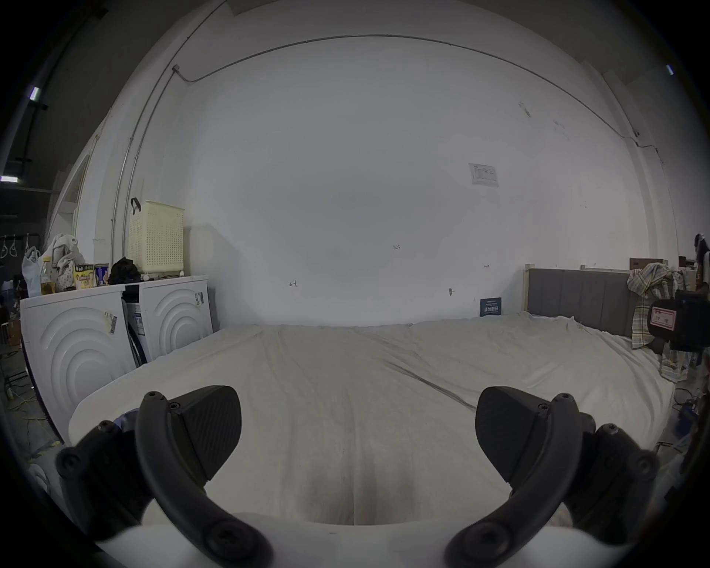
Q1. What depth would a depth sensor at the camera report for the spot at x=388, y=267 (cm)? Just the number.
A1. 123

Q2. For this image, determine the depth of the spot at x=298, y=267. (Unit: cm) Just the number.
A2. 126

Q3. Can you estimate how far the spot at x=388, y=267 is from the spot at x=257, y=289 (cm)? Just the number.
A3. 85

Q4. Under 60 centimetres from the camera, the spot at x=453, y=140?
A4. No

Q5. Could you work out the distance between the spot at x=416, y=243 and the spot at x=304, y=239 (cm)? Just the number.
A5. 68

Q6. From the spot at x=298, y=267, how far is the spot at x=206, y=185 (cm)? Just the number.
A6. 103

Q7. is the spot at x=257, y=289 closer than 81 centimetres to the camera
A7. No

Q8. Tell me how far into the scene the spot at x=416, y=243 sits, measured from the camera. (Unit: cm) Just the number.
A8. 122

